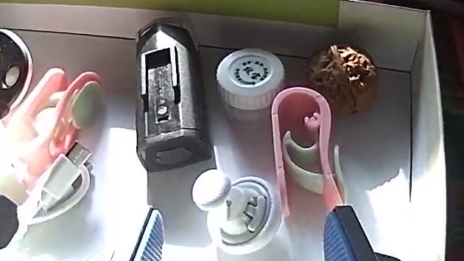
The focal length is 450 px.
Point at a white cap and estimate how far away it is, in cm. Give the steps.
Location: (248, 77)
Endpoints: (216, 79), (283, 79)
Apparent size = 283 - 216 = 67 px
Physical size ≈ 2.6 cm
Distance = focal length * physical size / apparent size = 450 * 2.6 / 67 = 17.5 cm
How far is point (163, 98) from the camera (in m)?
0.169
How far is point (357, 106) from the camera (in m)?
0.169
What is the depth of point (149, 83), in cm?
17.5
